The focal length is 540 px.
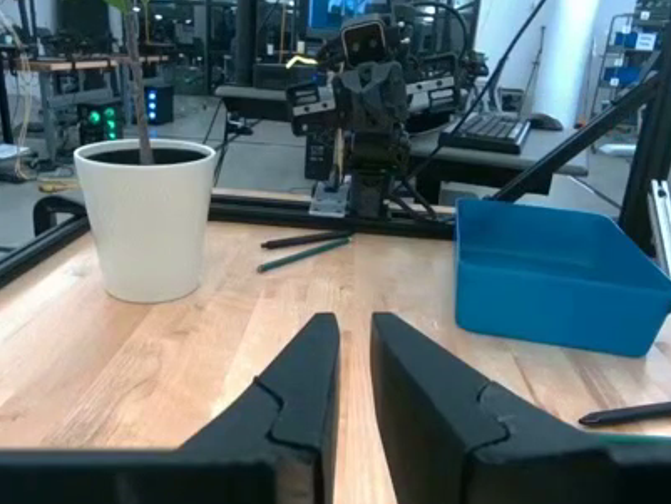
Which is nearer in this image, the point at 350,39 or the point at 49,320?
the point at 49,320

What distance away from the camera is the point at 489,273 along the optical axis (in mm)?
484

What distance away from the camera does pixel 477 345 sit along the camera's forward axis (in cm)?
48.9

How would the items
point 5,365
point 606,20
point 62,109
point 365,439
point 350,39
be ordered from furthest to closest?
1. point 606,20
2. point 62,109
3. point 350,39
4. point 5,365
5. point 365,439

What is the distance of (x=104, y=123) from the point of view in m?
4.951

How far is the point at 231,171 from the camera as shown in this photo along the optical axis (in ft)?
11.670

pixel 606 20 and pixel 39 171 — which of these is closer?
pixel 39 171

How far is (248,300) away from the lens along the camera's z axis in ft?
1.775

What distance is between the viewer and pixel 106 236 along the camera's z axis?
0.490 metres

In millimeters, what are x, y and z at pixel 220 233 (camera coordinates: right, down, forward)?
(-155, -25, 716)

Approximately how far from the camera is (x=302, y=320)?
508 mm

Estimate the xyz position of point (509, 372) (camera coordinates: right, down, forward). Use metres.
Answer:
(0.142, 0.099, 0.454)

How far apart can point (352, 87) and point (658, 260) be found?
44.8 centimetres

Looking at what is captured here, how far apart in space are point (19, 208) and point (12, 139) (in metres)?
1.505

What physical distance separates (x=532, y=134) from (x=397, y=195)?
62.2 centimetres

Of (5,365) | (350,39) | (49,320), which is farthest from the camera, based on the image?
(350,39)

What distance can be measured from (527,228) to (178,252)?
1.464 ft

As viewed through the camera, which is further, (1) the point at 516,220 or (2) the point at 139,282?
(1) the point at 516,220

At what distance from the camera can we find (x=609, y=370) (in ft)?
1.529

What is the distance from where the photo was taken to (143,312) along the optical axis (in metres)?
0.499

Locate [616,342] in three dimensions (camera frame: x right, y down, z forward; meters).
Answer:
(0.246, 0.079, 0.487)

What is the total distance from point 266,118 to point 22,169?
3619mm

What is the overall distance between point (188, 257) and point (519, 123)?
40.77 inches
